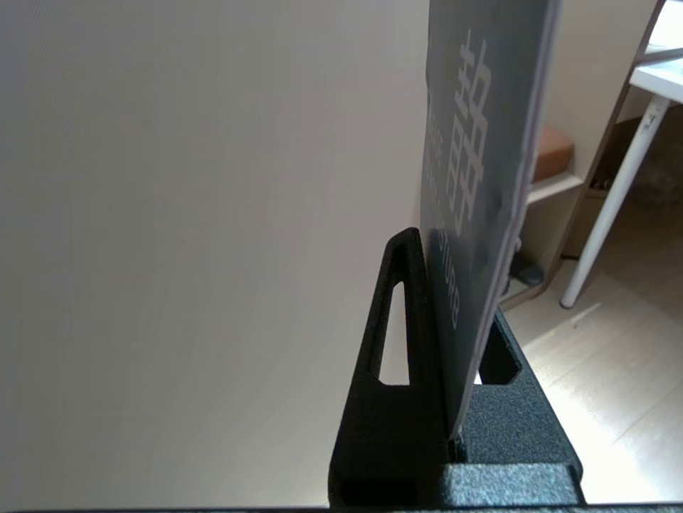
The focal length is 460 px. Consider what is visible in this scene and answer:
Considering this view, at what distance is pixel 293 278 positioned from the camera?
515mm

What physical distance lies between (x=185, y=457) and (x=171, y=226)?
352mm

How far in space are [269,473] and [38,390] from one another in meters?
0.399

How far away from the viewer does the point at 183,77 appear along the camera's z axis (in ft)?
1.132

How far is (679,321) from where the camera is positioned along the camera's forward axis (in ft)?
4.405

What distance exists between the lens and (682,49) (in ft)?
3.324

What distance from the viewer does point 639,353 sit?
1.250 m

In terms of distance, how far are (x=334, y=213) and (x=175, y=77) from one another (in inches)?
7.87

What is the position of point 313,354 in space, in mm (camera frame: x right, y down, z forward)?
(-36, 129, 613)

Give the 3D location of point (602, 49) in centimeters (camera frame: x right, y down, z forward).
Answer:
(58.9, -46.8, 100.3)

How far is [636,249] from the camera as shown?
1597mm

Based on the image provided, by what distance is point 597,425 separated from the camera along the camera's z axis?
108.9 cm

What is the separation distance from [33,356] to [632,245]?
5.872 ft

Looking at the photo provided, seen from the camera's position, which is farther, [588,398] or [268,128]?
[588,398]

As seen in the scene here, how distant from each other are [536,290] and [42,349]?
1285 millimetres

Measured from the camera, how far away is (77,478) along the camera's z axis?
543 millimetres

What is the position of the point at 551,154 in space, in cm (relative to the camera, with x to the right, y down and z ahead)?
(51.4, -24.9, 110.4)

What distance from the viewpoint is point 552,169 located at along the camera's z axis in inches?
45.08

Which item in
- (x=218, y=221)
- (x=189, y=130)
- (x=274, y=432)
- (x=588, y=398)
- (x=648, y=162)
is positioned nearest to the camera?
(x=189, y=130)

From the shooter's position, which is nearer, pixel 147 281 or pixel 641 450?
pixel 147 281

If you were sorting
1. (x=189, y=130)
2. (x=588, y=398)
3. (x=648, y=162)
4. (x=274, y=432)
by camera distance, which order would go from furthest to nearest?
(x=648, y=162) > (x=588, y=398) > (x=274, y=432) > (x=189, y=130)

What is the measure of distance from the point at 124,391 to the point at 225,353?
0.106 m

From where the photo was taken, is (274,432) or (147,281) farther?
(274,432)
